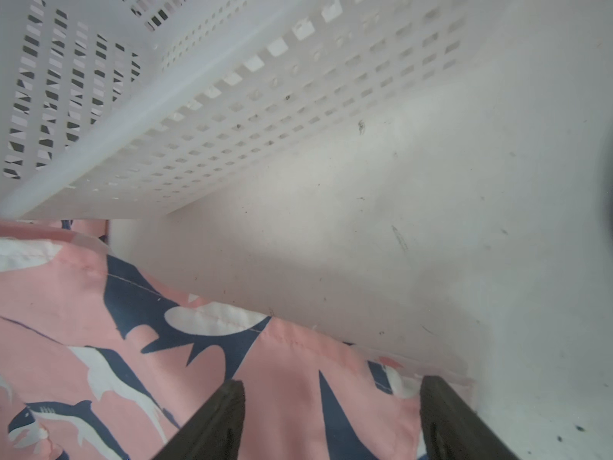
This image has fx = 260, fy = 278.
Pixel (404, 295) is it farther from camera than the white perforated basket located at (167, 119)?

Yes

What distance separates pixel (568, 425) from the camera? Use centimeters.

11.0 centimeters

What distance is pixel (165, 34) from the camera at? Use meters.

0.284 meters

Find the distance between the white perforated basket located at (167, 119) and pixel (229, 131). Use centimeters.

3.3 centimeters

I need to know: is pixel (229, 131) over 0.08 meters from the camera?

Yes

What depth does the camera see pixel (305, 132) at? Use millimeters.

165 millimeters

